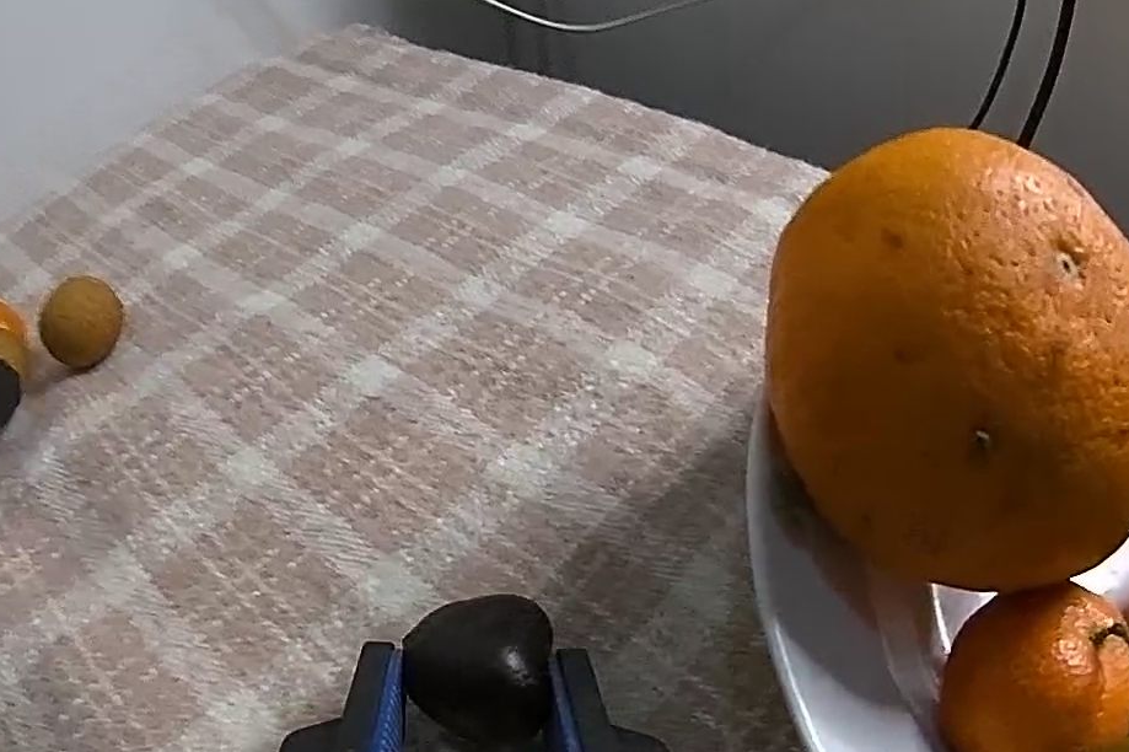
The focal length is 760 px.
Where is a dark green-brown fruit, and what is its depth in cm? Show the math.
Pixel: (474, 659)
Edge pixels: (477, 599), (477, 744)
Size in the image = 744 - 599 = 145 px
Physical size ≈ 2.3 cm
Distance from the camera = focal length × physical size / size in the image = 760 × 2.3 / 145 = 12.1 cm
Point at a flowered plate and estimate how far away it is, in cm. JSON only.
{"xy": [858, 643], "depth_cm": 10.5}
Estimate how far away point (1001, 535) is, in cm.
8.3
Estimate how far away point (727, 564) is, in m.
0.143
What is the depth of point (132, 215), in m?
0.253
